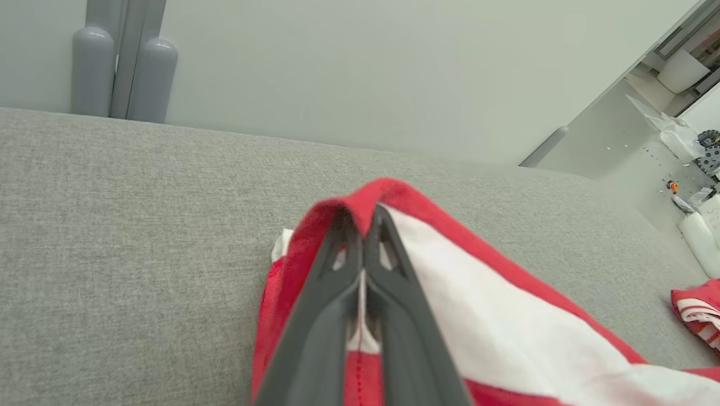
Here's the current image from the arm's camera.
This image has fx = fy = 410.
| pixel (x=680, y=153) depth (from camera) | 280.3 cm. |
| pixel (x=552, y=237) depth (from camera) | 34.0 cm. |
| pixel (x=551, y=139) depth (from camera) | 103.4 cm. |
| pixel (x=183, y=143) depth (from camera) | 22.0 cm. |
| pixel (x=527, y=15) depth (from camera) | 66.5 cm. |
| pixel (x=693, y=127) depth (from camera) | 333.0 cm. |
